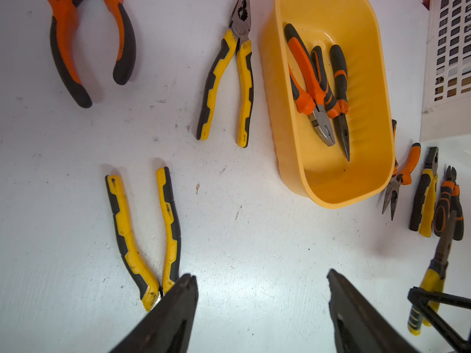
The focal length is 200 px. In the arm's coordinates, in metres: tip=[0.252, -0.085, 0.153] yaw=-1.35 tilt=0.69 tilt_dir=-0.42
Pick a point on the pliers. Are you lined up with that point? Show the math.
Pliers: pixel (235, 43)
Where the gripper would land if lowered straight down: (205, 228)
Offset right in the picture ~ 0.027 m
Offset up in the picture ~ 0.198 m
Picture right, in the arm's axes = (cos(yaw), sin(yaw)) = (cos(-1.35), sin(-1.35)) = (0.219, -0.976)
Picture up, in the arm's axes = (-sin(yaw), cos(yaw)) = (0.976, 0.219)
Move = offset right * picture right + offset up * picture up = 0.027 * (0.219, -0.976) + 0.198 * (0.976, 0.219) = (0.199, 0.017) m
New position = tip + move = (0.252, -0.085) + (0.199, 0.017) = (0.451, -0.068) m
Distance to move = sqrt(0.199**2 + 0.017**2) = 0.200 m
Lined up (within 0.02 m)? 0.200 >= 0.02, so no
